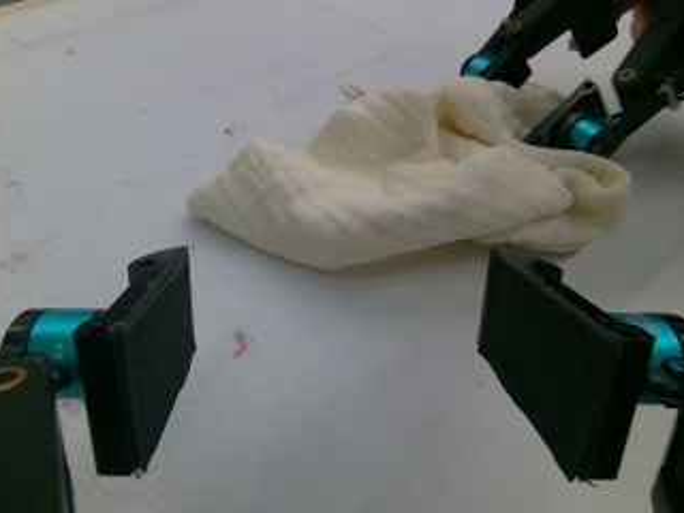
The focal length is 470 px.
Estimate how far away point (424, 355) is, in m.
0.172
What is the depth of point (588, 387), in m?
0.071
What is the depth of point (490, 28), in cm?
36.0
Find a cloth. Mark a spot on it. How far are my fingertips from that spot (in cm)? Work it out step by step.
Where the fingertips would meet: pixel (332, 287), depth ≈ 11.4 cm
Cloth: pixel (413, 176), depth ≈ 19.9 cm
Forward = object depth - fingertip depth = 19.9 - 11.4 = 8.5 cm
Right of the fingertips ≈ 4.2 cm
Down from the fingertips ≈ -4.2 cm
Distance = √(forward² + right² + down²) = √(8.5² + 4.2² + (-4.2)²) = 10.4 cm
